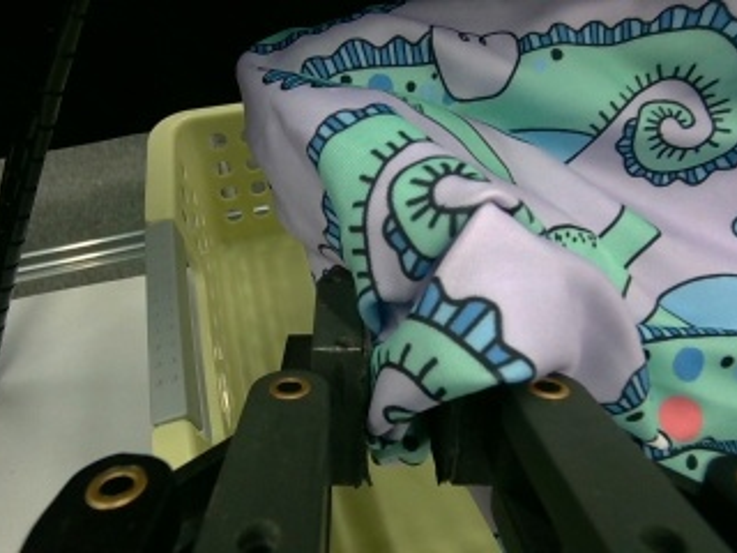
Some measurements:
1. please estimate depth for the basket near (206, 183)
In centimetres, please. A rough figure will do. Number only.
24
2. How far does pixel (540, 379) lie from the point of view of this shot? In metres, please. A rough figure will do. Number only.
0.08
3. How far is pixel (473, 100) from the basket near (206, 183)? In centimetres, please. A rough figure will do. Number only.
15
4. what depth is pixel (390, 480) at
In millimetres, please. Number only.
203
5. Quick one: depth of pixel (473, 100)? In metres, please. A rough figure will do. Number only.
0.12
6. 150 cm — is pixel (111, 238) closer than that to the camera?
yes
